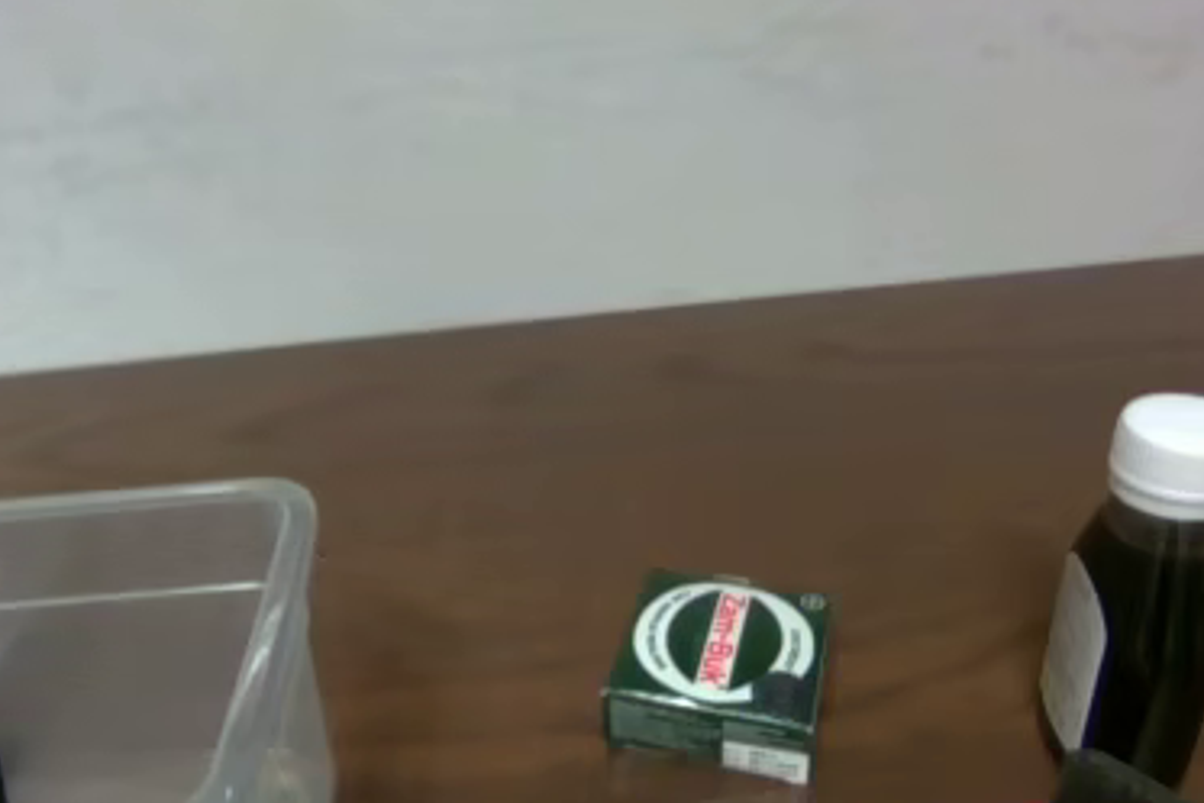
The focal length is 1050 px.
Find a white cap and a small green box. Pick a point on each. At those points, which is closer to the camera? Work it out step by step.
White cap: at (1183, 456), depth ≈ 24.7 cm
Small green box: at (721, 659), depth ≈ 32.0 cm
Depths: 24.7 < 32.0
Closer to the camera: white cap
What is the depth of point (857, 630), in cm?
35.9
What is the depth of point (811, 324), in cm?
57.1
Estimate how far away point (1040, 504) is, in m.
0.412
